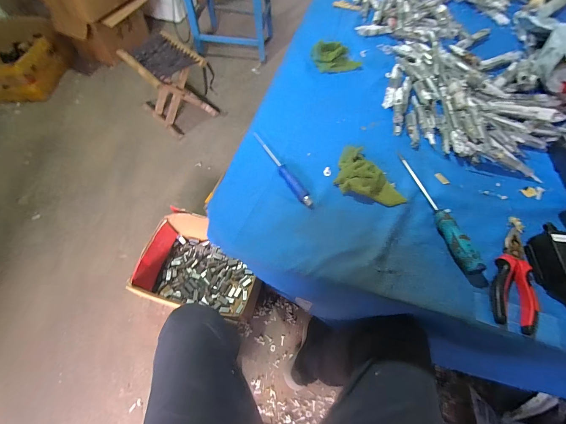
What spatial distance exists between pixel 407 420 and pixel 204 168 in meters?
1.17

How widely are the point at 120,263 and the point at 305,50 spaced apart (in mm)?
1008

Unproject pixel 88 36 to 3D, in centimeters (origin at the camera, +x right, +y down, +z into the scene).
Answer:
(-103.2, -92.9, 139.6)

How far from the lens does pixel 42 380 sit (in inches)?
33.79

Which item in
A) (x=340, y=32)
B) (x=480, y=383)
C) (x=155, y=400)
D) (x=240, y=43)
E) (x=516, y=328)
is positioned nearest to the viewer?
(x=516, y=328)

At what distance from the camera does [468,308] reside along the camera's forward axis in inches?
14.77

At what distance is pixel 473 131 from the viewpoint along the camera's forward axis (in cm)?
49.2

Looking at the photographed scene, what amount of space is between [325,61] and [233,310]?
0.82m

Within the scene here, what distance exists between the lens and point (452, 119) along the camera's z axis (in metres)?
0.52

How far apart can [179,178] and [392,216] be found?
0.99 metres

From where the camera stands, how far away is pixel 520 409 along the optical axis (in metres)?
0.75

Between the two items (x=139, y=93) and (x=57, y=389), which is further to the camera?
(x=139, y=93)

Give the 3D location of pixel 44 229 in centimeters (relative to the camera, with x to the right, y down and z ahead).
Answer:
(-101.8, 7.7, 112.3)

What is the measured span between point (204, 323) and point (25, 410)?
839mm

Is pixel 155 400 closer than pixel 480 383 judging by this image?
Yes

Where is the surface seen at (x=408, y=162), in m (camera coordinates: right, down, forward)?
(0.238, -0.093, 0.498)

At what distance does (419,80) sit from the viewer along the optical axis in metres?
0.59

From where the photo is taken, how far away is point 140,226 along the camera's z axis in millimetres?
1107

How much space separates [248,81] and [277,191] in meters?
1.50

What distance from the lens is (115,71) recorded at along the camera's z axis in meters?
1.50

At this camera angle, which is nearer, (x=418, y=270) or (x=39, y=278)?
(x=418, y=270)

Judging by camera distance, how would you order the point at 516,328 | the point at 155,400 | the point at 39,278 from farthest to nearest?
1. the point at 39,278
2. the point at 155,400
3. the point at 516,328

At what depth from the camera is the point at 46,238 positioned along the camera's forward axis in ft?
3.69
